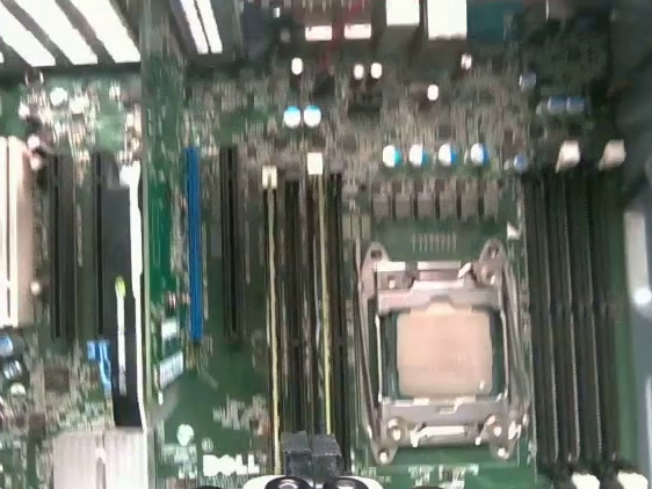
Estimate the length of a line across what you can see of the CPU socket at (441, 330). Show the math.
Real span ≈ 8.5 cm
Edges: (439, 261), (446, 445)
Apparent span = √((446 - 439)² + (445 - 261)²) = 184 px
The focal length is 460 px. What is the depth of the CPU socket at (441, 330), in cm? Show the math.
Distance from the camera = focal length · real span / apparent span = 460 · 8.5 / 184 = 21.2 cm
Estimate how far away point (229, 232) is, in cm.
21.8
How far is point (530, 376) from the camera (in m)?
0.216
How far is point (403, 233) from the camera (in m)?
0.219
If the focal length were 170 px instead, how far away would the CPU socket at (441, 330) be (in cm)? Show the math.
Distance from the camera = focal length · real span / apparent span = 170 · 8.5 / 184 = 7.9 cm
